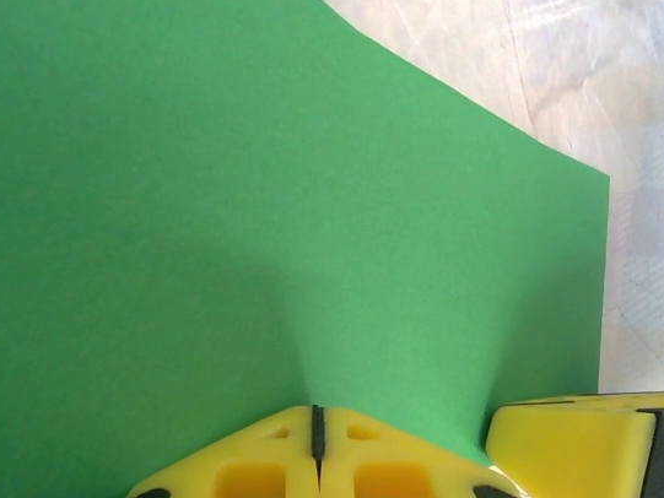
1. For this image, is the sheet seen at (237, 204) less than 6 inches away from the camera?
Yep
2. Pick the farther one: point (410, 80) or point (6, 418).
point (410, 80)
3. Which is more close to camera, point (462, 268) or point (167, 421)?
point (167, 421)
